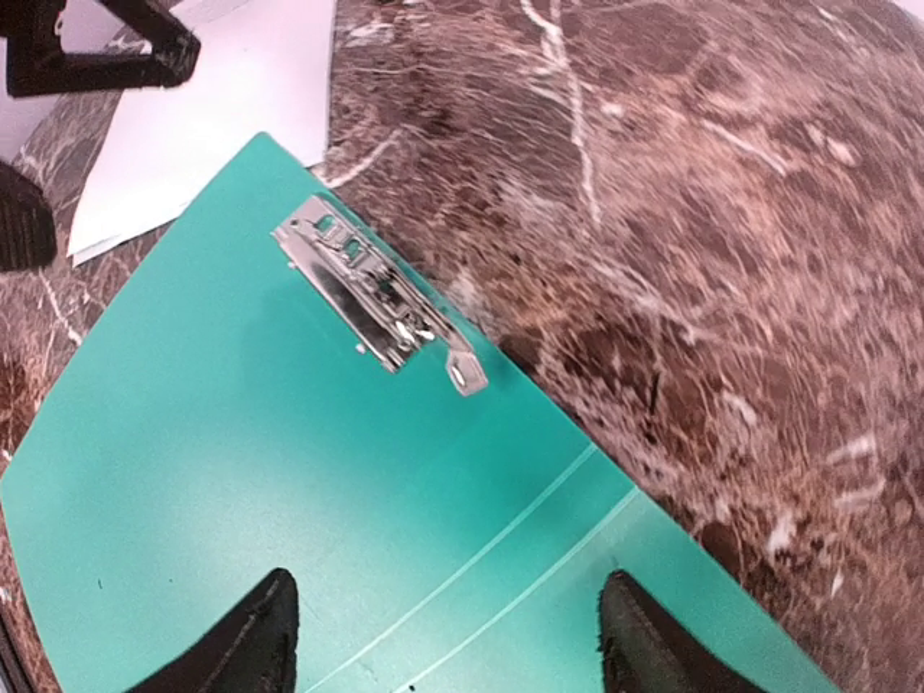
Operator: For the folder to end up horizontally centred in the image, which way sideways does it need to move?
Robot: Right.
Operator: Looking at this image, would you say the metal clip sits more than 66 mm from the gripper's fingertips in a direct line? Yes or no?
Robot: Yes.
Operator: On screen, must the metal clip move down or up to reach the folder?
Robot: Down.
